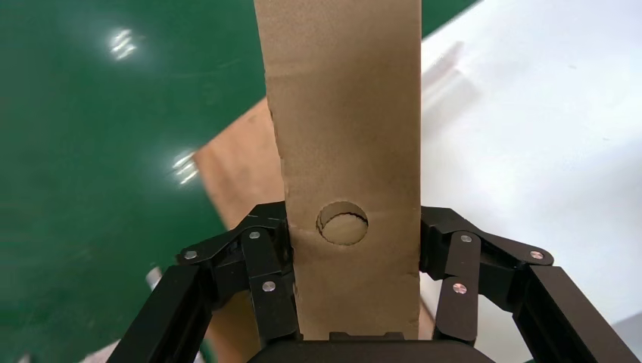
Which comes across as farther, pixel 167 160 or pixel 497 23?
pixel 167 160

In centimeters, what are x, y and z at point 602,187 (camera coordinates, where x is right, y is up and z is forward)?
(44.4, -0.3, 51.6)

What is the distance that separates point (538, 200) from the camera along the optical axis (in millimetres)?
550

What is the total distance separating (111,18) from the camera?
67.8 centimetres

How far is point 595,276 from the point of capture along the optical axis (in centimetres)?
53.7

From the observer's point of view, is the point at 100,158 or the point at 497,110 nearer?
the point at 497,110

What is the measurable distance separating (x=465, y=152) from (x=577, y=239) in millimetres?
228

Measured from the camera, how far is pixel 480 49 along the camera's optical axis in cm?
55.5

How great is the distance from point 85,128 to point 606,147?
3.243 ft

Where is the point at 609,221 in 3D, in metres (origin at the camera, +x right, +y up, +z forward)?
(0.459, -0.057, 0.520)

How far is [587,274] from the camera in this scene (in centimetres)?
54.0

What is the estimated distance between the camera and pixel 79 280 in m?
0.776

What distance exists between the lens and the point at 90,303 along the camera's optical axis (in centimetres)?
77.8

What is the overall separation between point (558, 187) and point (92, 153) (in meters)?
0.921

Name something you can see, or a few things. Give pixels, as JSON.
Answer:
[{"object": "box", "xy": [349, 151]}]

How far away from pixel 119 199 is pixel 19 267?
349 millimetres

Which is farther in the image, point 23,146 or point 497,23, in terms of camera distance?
point 23,146

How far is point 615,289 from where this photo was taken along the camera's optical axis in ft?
1.741
